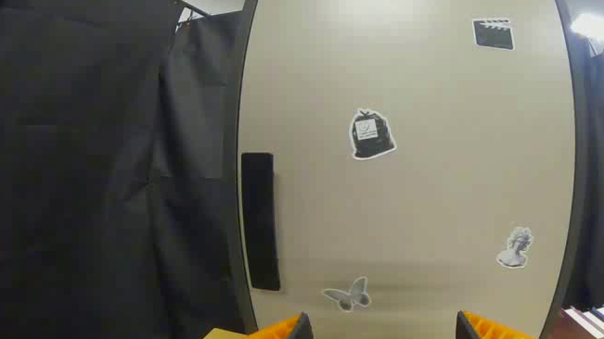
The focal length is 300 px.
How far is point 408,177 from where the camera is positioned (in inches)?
10.37

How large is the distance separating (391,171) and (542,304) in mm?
246

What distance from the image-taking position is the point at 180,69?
4.259ft

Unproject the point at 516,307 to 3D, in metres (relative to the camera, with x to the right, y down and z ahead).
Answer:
(0.219, 0.173, 0.234)

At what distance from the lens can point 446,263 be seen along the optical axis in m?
0.255

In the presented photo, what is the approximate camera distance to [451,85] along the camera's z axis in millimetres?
250

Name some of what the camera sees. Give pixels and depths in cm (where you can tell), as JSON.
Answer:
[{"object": "stickers", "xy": [372, 135], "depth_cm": 27.1}, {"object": "cabinet door", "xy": [406, 177], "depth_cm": 26.4}, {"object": "books", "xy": [595, 337]}]

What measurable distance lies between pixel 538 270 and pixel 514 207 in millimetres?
90

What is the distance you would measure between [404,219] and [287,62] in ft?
0.692

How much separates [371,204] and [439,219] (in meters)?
0.066

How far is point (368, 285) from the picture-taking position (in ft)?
0.907

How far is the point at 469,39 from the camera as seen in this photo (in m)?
0.242

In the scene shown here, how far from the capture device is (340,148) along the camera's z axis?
11.01 inches

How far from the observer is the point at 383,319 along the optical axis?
274 millimetres

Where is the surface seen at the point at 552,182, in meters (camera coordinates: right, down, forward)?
(0.239, 0.011, 0.221)

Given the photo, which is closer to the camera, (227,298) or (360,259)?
(360,259)

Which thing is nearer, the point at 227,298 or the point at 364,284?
the point at 364,284
